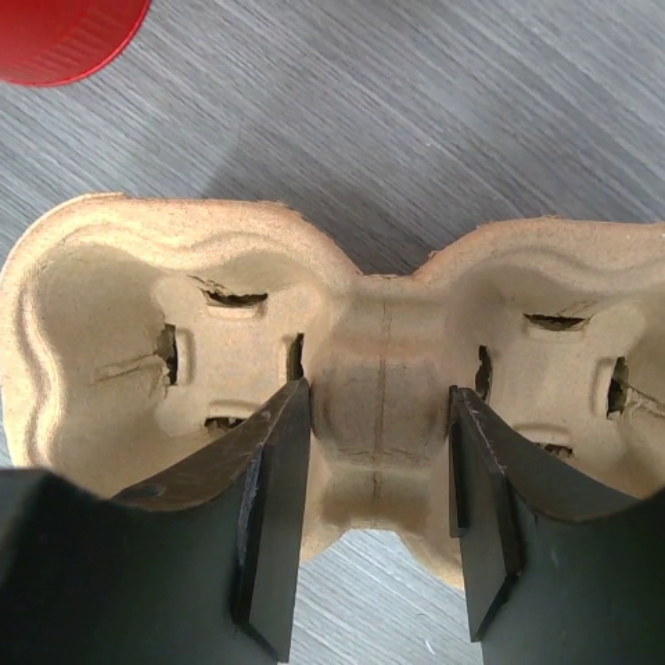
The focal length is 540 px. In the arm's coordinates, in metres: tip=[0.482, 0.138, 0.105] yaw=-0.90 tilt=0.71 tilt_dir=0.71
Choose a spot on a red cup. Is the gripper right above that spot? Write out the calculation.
Red cup: at (25, 42)
Where the gripper would land: (382, 397)
Offset right in the image ≈ -0.123 m
Offset up in the image ≈ 0.108 m
Image right, in the arm's axes = (cos(yaw), sin(yaw)) = (cos(-0.90), sin(-0.90)) = (0.622, -0.783)
Image up, in the arm's axes = (-sin(yaw), cos(yaw)) = (0.783, 0.622)
Move = offset right × image right + offset up × image up = -0.123 × (0.622, -0.783) + 0.108 × (0.783, 0.622) = (0.008, 0.163) m
Goal = tip + move = (0.482, 0.138) + (0.008, 0.163) = (0.490, 0.301) m
Length of the move = √(0.008² + 0.163²) = 0.163 m
Lined up (within 0.02 m)? 0.163 ≥ 0.02, so no
